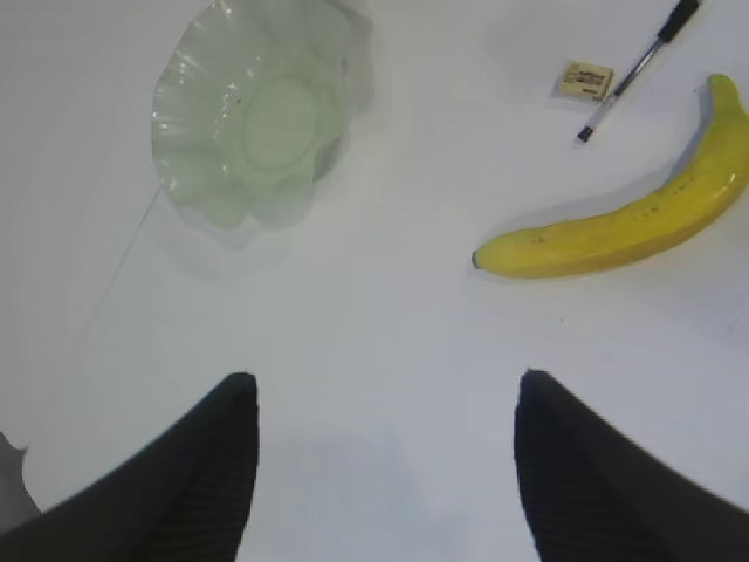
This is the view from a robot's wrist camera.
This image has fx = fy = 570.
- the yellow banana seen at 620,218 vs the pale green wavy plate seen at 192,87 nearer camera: The yellow banana.
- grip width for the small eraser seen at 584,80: 0.034 meters.
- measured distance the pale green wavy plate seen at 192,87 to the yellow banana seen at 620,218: 0.398 meters.
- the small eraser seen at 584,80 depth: 0.409 meters.
